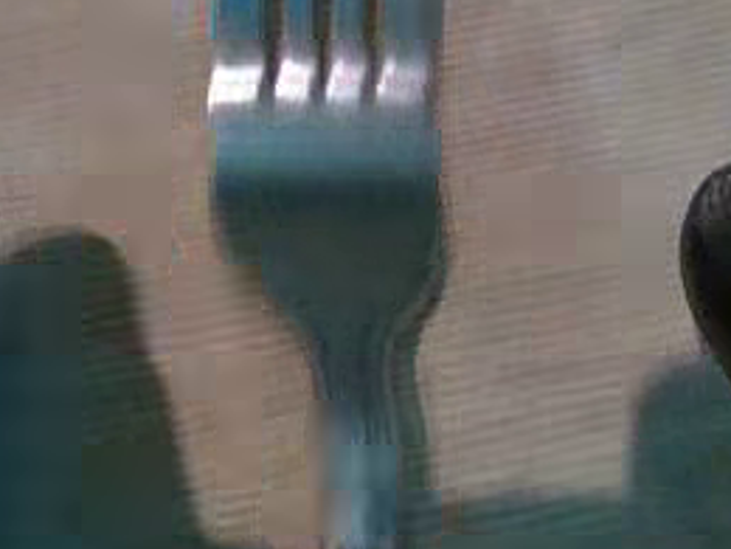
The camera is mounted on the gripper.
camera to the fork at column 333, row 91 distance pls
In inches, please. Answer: Depth: 4.8 inches.
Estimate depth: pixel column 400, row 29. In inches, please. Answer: I'd say 4.9 inches.
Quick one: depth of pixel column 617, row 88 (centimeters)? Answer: Depth: 13.1 centimeters.
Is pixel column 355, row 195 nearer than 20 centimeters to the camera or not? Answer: yes
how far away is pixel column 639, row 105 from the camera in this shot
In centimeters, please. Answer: About 13.1 centimeters from the camera.
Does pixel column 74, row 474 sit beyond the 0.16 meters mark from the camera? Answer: no
